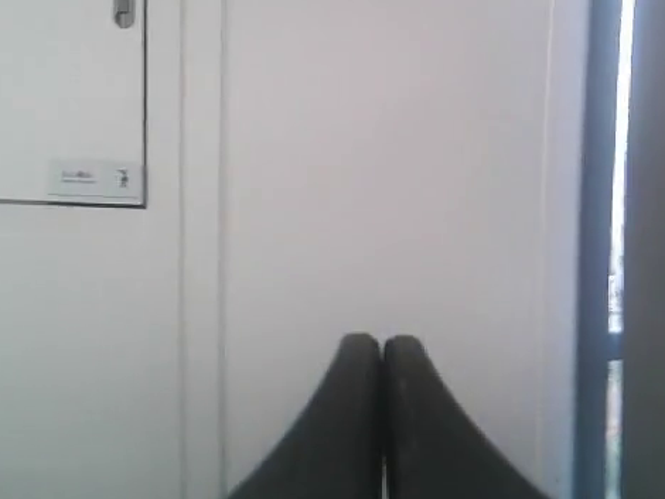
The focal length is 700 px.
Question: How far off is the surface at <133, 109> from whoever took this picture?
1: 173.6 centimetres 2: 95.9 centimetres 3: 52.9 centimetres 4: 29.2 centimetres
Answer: 2

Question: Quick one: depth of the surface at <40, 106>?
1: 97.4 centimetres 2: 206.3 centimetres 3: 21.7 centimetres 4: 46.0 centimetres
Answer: 1

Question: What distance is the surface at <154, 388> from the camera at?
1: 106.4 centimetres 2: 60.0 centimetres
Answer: 1

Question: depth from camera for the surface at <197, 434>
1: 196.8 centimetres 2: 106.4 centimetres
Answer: 2

